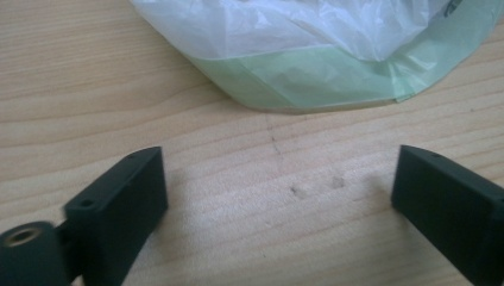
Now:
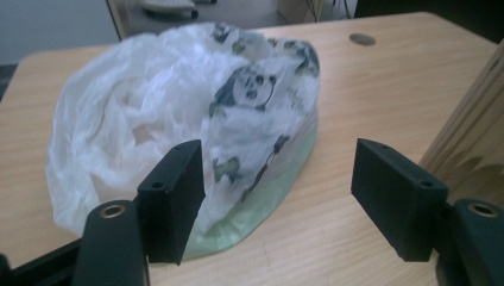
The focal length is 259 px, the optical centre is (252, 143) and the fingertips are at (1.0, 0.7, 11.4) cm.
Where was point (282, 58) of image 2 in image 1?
out of view
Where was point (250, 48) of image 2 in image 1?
out of view
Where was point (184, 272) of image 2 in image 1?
[340, 124]
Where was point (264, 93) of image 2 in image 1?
out of view
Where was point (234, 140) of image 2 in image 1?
out of view
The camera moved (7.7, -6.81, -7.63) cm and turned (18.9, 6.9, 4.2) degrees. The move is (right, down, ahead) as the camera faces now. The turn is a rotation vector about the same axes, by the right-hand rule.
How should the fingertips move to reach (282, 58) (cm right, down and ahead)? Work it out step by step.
Same point in image 1: out of view, so can't triangulate
Depth ≈ 25.5 cm
Right of the camera = (x - centre x) · depth / focal length = (282 - 252) · 25.5 / 259 = 3.0 cm
Down from the camera = (y - centre y) · depth / focal length = (58 - 143) · 25.5 / 259 = -8.4 cm
Offset = (right, down, depth) - fingertips = (3.0, -8.4, 25.5) - (1.0, 0.7, 11.4) = (2.0, -9.1, 14.1) cm
Is that point where the fingertips would close? no
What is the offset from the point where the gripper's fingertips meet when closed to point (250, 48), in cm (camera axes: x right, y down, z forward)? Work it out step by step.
Same point in image 1: out of view, so can't triangulate
Depth ≈ 31.0 cm
Right of the camera = (x - centre x) · depth / focal length = (250 - 252) · 31.0 / 259 = -0.2 cm
Down from the camera = (y - centre y) · depth / focal length = (48 - 143) · 31.0 / 259 = -11.4 cm
Offset = (right, down, depth) - fingertips = (-0.2, -11.4, 31.0) - (1.0, 0.7, 11.4) = (-1.2, -12.1, 19.6) cm
Is that point where the fingertips would close? no
